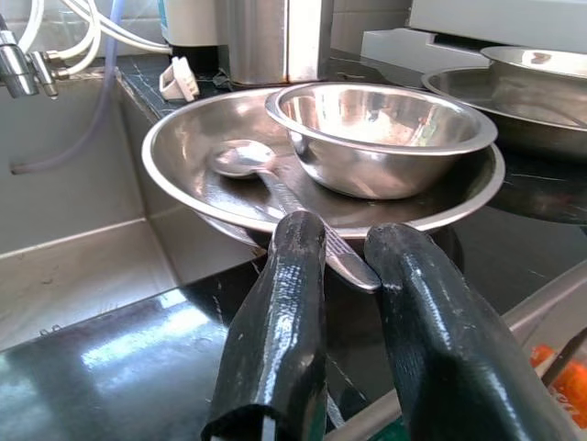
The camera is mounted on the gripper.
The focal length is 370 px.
Give me the depth of the pan located at (x=182, y=175). [millimetres]

201mm.

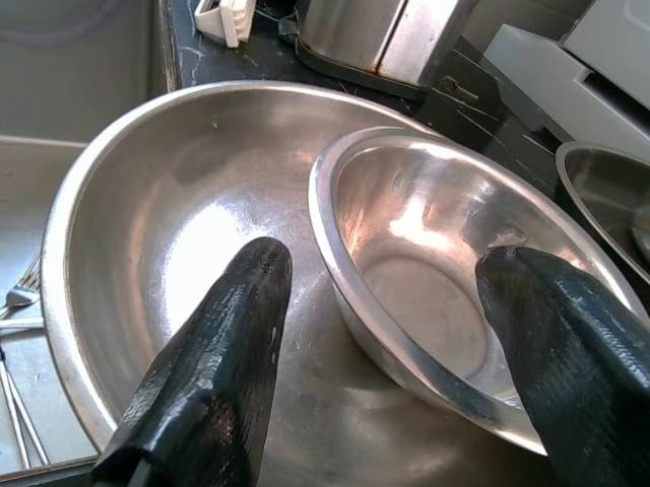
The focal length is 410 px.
Give me the depth of the spot at pixel (x=232, y=236). [millimetres]

149mm.

